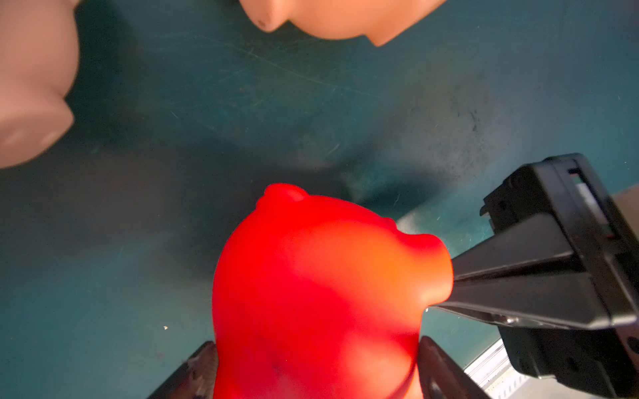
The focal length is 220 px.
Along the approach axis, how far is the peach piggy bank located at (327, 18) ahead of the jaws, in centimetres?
roughly 4.8cm
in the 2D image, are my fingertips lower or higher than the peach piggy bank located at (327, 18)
lower
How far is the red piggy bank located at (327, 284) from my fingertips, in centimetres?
roughly 2.7cm
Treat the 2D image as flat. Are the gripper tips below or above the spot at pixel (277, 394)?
above
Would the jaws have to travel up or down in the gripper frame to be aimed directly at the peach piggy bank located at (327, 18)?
up
